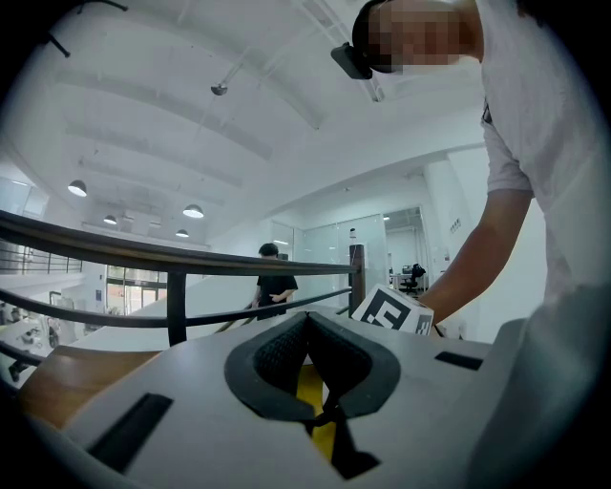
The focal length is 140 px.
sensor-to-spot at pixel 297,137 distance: 3.17 m
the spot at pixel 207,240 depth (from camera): 6.15 m
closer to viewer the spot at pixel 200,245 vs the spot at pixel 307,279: the spot at pixel 307,279
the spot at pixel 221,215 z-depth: 5.38 m
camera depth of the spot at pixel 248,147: 3.24 m
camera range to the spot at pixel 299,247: 5.45 m
